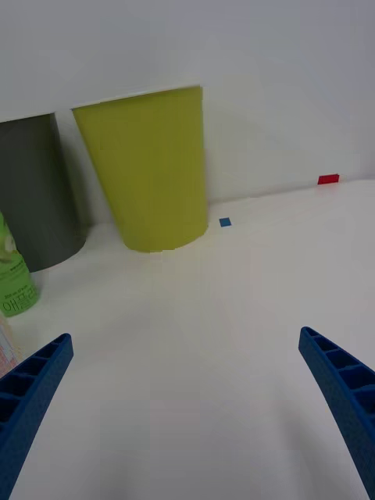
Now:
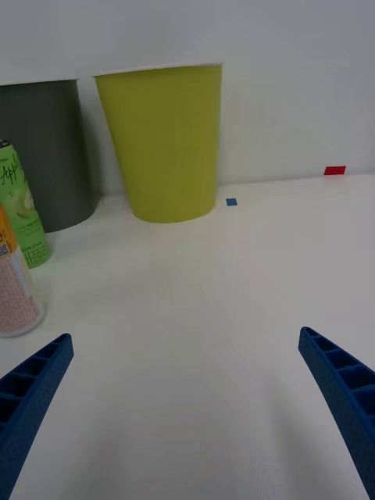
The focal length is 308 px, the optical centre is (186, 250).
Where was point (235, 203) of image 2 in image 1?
[229, 223]
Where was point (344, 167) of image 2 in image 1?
[337, 175]
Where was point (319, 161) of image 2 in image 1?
[310, 171]
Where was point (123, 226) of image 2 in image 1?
[114, 258]
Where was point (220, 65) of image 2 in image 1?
[199, 86]
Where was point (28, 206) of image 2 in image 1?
[9, 250]
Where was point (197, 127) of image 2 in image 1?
[181, 150]
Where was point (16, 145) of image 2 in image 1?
out of view
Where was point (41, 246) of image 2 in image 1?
[27, 290]
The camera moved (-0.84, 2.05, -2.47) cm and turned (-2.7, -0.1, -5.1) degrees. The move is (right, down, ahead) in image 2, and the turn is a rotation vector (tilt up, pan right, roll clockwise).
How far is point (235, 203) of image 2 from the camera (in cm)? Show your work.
Same point in image 1: (229, 223)
Lens distortion: small
Without the rotation = (229, 223) rotated by (2.7, 0.1, 5.1) degrees = (233, 212)
Shift in y = 212 - 203 = 9 px, too small to triangulate
Depth by eye ≈ 58.5 cm
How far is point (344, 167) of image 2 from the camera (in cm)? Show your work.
Same point in image 1: (337, 175)
Lens distortion: small
Without the rotation = (337, 175) rotated by (2.7, 0.1, 5.1) degrees = (346, 173)
Shift in y = 173 - 167 = 6 px, too small to triangulate
Depth by eye ≈ 67.7 cm
